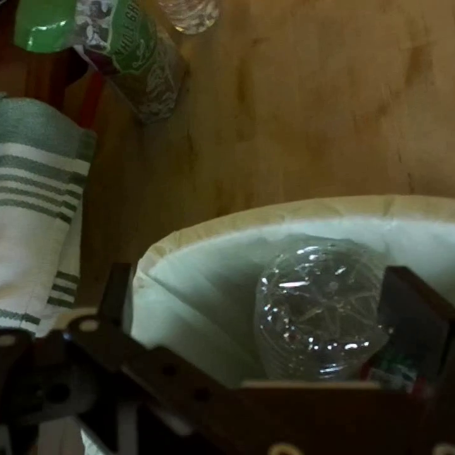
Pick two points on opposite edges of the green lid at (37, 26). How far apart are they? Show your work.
Physical size ≈ 4.8 cm
Endpoints: (15, 26), (74, 26)
Apparent size = 74 - 15 = 59 px
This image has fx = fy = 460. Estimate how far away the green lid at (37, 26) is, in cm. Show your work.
Depth = focal length * physical size / apparent size = 460 * 4.8 / 59 = 37.4 cm
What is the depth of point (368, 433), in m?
0.08
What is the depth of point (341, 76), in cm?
45.3
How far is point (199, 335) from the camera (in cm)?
28.4
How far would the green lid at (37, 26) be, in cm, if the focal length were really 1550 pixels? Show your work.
Depth = focal length * physical size / apparent size = 1550 * 4.8 / 59 = 126.1 cm
